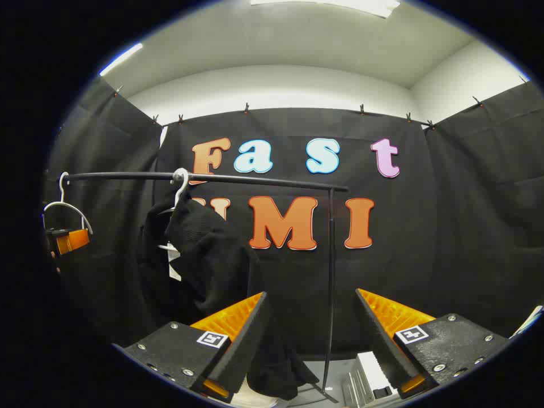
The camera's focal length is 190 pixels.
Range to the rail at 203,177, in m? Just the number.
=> 0.417
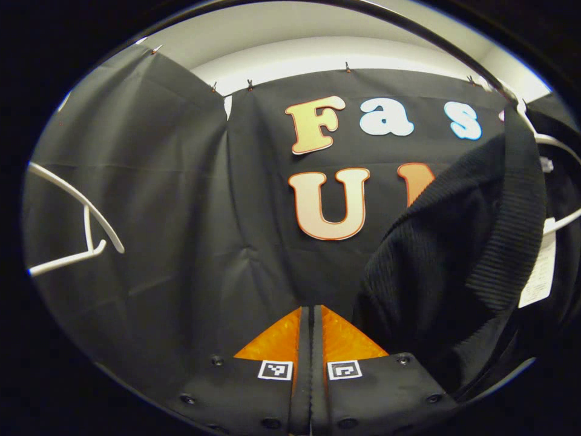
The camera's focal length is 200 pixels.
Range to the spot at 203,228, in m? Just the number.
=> 0.750
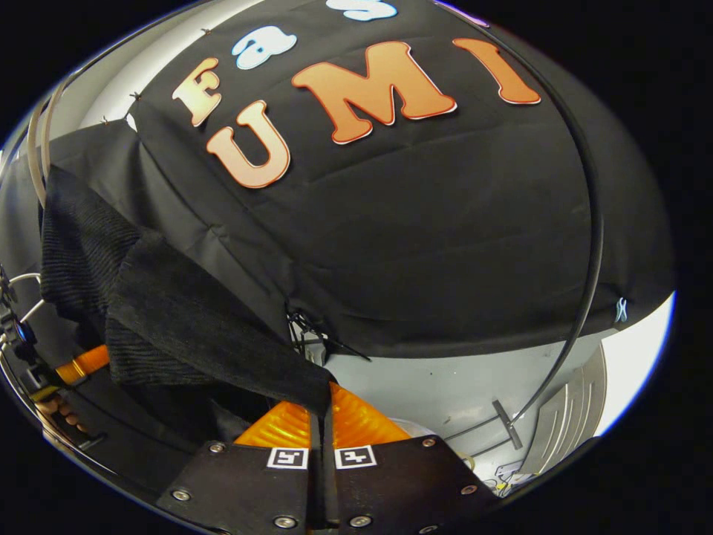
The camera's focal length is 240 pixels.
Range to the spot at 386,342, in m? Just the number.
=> 1.185
